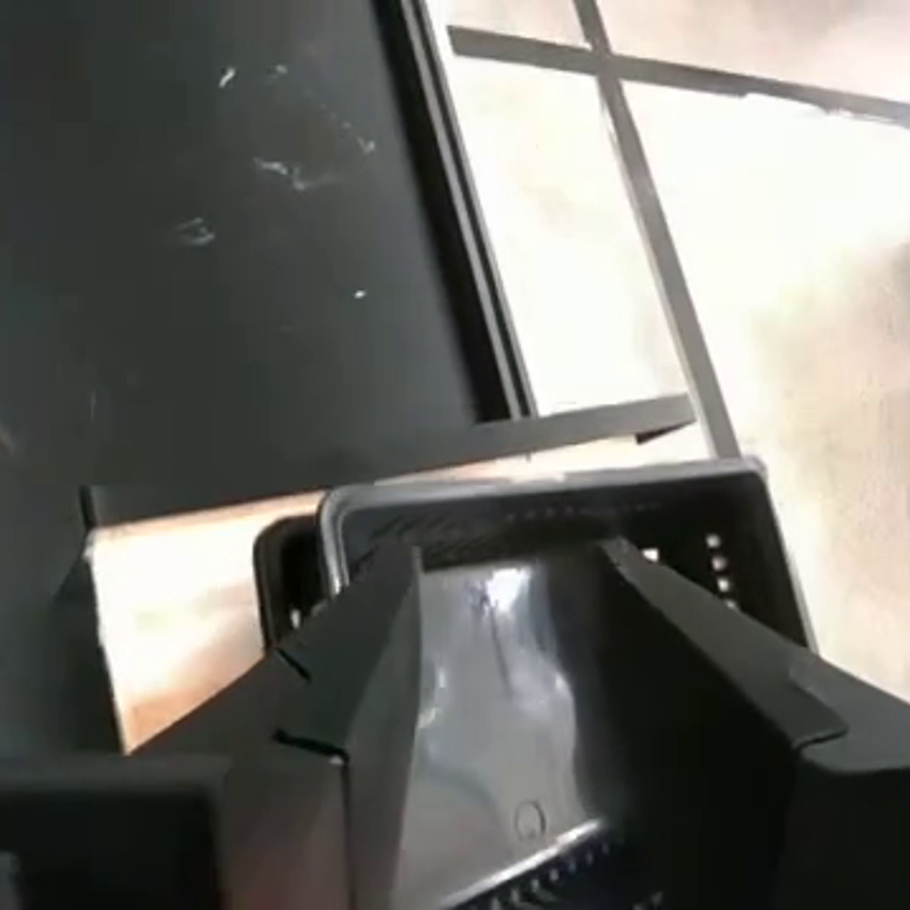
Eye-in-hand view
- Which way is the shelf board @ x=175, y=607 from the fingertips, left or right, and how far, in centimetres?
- Left: 8.5 centimetres.
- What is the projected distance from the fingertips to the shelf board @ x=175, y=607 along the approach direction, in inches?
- 3.9 inches.
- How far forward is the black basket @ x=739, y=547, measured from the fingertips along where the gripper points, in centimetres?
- 12.8 centimetres.
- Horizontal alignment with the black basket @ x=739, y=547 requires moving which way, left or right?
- Right.
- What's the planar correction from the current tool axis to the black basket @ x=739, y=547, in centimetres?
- Right: 7.7 centimetres, then down: 5.7 centimetres.
